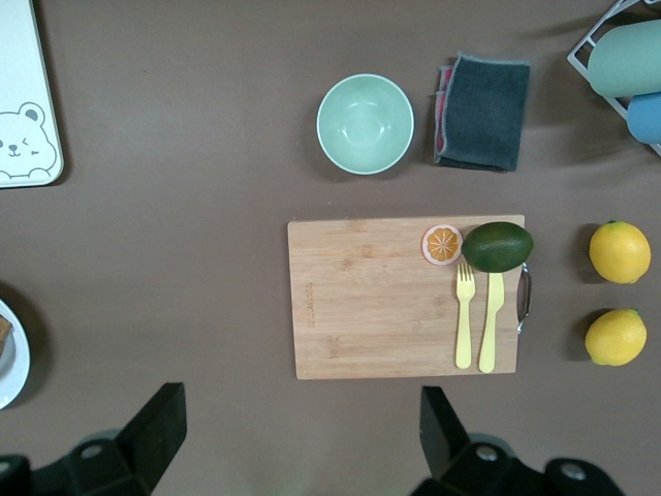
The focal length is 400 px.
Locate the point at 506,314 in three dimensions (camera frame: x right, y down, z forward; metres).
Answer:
(0.251, 0.094, 0.575)

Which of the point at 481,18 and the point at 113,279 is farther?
the point at 113,279

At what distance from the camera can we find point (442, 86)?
0.523 m

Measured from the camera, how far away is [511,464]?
102 millimetres

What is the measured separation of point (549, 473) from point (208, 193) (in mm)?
536

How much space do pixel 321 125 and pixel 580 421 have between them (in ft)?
1.950

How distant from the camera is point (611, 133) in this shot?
0.539m

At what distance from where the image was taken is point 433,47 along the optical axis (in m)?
0.522

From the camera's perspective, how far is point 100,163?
557 millimetres

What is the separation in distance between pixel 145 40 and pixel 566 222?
629mm

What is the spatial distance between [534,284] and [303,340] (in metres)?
0.347

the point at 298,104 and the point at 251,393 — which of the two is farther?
the point at 251,393

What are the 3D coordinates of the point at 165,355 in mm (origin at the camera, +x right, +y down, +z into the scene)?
(-256, 163, 609)

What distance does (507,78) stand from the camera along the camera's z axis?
0.514 m

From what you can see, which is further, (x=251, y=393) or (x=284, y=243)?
(x=251, y=393)

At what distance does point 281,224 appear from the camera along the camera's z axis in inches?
22.39

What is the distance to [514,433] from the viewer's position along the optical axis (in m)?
0.622

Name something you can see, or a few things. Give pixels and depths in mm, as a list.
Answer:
- cutting board (382,301): 574 mm
